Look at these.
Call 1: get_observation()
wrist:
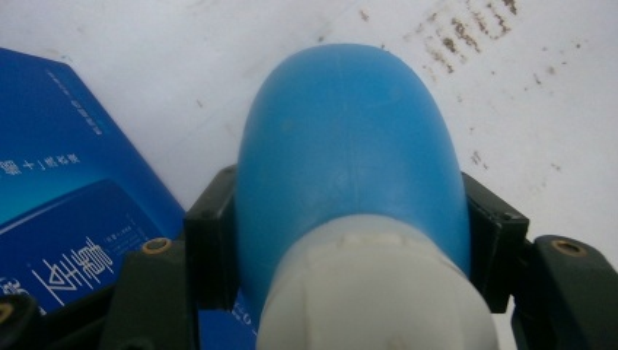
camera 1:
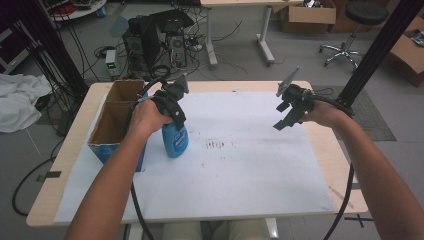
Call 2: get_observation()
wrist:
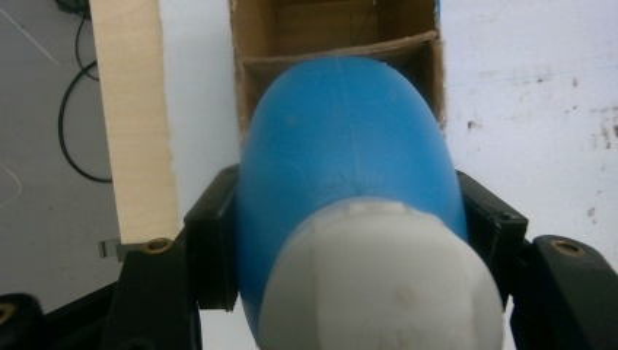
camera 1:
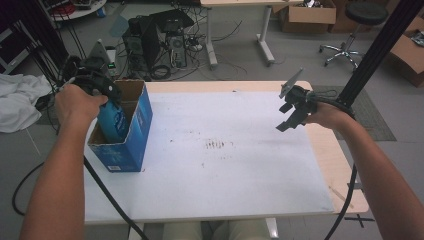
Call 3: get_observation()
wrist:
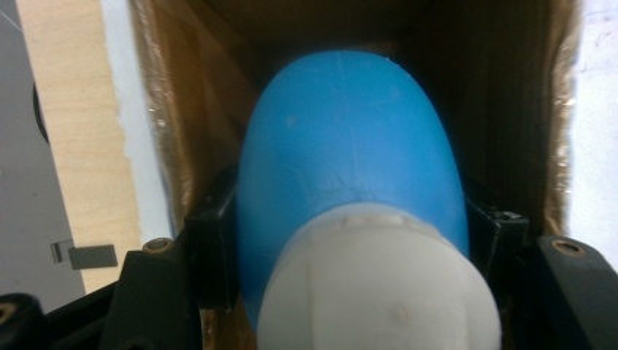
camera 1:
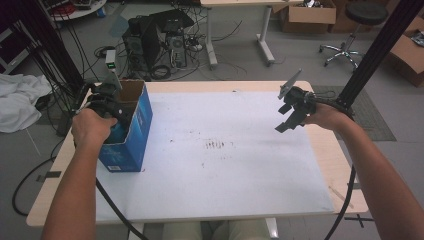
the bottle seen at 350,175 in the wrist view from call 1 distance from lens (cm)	7.2
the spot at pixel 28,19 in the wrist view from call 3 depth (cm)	26.1
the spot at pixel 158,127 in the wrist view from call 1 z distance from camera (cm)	22.3
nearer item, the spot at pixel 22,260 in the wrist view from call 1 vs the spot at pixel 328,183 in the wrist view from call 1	spot at pixel 328,183 in the wrist view from call 1
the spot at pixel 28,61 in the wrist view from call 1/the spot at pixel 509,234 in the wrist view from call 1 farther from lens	spot at pixel 28,61 in the wrist view from call 1
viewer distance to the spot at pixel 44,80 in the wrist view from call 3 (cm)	26.8
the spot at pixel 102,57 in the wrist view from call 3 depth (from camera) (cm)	25.8
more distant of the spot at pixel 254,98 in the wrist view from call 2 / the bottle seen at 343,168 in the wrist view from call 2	spot at pixel 254,98 in the wrist view from call 2
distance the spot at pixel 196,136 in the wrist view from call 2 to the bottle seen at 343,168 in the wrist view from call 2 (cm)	29.0
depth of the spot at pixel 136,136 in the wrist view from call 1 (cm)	22.5
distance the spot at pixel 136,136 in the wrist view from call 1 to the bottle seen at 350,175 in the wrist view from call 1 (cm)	20.5
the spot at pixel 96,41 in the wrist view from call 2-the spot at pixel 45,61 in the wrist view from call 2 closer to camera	spot at pixel 96,41 in the wrist view from call 2
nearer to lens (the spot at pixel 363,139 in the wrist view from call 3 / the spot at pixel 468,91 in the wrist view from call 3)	spot at pixel 363,139 in the wrist view from call 3
